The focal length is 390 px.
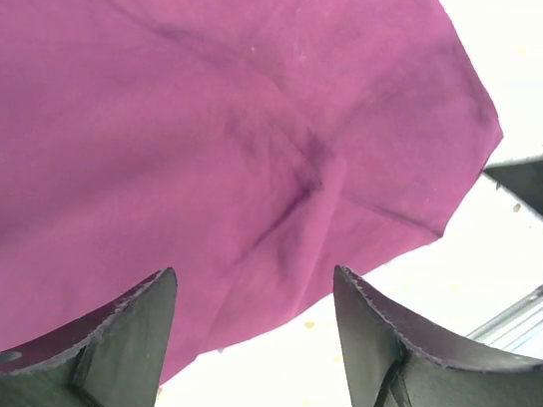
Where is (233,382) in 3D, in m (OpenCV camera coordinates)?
(-0.035, 0.161, 0.347)

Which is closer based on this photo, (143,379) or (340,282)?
(143,379)

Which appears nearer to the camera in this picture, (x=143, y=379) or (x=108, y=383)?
(x=108, y=383)

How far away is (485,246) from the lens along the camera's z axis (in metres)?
0.490

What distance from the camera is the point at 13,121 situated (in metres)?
0.218

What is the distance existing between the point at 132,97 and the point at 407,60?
0.784ft

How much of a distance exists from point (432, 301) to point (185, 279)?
0.323 meters

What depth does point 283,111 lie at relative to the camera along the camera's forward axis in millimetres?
295

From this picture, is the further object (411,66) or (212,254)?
(411,66)

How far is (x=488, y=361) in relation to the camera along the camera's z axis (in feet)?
0.201

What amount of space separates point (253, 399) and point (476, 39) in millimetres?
413

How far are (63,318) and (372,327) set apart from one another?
0.223 meters

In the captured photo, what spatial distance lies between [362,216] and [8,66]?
0.290 meters

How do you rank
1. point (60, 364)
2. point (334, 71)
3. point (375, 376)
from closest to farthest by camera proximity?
1. point (60, 364)
2. point (375, 376)
3. point (334, 71)

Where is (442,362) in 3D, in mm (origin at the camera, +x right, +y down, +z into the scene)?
(28, 26, 62)

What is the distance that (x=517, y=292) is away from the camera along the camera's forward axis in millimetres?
570

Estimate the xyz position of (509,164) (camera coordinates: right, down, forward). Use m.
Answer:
(0.163, -0.027, 0.262)

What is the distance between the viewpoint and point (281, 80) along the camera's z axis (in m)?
0.289

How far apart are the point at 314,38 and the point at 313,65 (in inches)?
0.76

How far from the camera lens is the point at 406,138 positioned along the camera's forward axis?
36.8 centimetres

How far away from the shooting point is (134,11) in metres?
0.232

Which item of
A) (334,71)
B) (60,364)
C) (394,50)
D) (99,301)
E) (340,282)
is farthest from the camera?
(394,50)

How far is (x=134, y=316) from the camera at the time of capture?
0.100 meters
